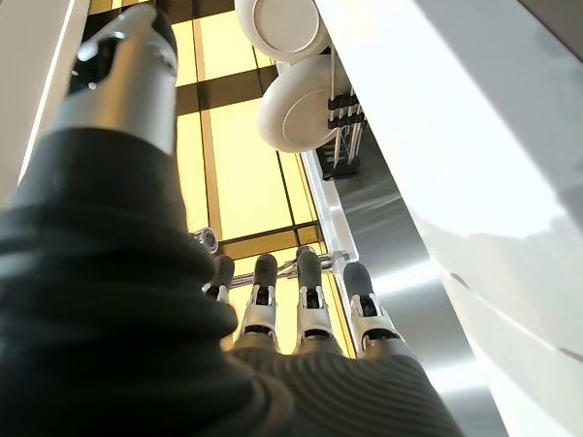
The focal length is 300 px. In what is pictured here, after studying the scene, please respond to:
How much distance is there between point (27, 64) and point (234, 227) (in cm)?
76.2

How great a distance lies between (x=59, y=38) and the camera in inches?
38.65

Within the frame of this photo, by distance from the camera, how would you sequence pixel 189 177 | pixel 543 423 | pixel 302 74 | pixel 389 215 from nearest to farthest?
pixel 543 423 → pixel 302 74 → pixel 389 215 → pixel 189 177

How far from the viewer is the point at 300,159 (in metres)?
0.853

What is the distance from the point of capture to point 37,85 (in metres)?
0.844

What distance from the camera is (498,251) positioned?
0.128 m

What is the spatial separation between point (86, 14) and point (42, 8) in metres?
0.312

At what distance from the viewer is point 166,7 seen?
1241mm

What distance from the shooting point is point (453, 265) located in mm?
170

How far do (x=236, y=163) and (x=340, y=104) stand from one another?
0.477 meters

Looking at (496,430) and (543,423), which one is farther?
(496,430)

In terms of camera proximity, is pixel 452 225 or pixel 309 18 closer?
pixel 452 225

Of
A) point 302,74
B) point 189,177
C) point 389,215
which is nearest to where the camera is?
point 302,74

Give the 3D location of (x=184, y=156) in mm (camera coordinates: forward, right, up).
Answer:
(925, -335, 196)

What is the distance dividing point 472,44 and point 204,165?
2.812 feet

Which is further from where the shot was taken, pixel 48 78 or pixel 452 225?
pixel 48 78

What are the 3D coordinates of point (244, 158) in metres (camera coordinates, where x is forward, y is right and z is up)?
(0.904, -0.142, 0.184)

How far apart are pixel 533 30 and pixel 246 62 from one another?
1035 mm

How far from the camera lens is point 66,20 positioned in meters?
1.035

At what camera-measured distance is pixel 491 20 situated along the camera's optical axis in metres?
0.125

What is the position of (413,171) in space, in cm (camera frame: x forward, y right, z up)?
(18.8, 7.4, 2.9)

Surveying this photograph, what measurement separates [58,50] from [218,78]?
54.9 centimetres

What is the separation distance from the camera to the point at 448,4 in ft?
0.435
